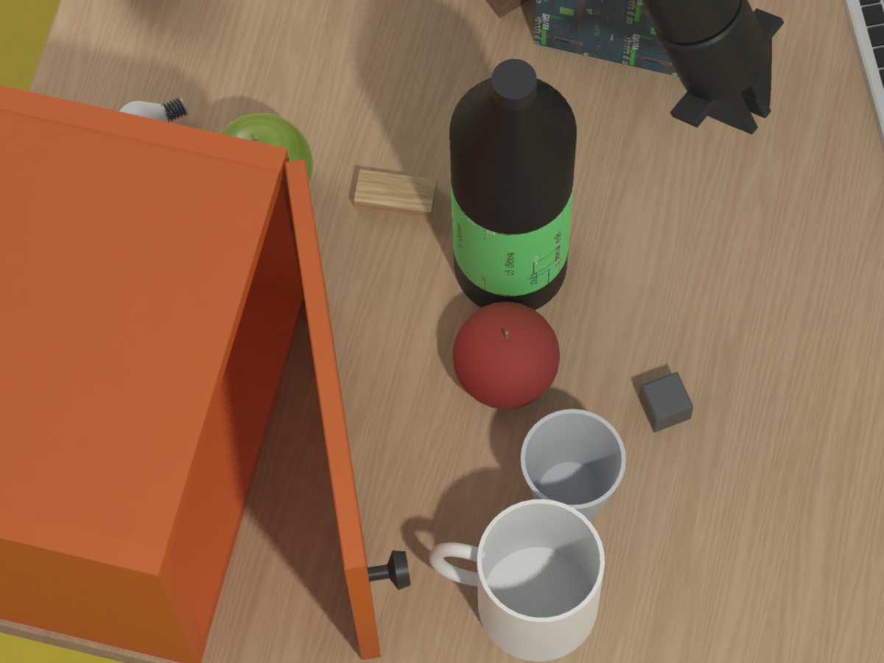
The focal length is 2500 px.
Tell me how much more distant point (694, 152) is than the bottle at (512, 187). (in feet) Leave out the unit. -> 0.9
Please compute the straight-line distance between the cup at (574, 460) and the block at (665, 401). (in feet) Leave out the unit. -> 0.3
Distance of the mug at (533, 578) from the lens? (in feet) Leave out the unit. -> 6.0
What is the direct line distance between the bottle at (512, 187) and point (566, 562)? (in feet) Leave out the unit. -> 1.0
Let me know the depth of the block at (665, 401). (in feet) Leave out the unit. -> 6.1
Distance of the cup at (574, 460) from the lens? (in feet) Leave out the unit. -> 6.1
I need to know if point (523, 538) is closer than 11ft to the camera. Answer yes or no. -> Yes
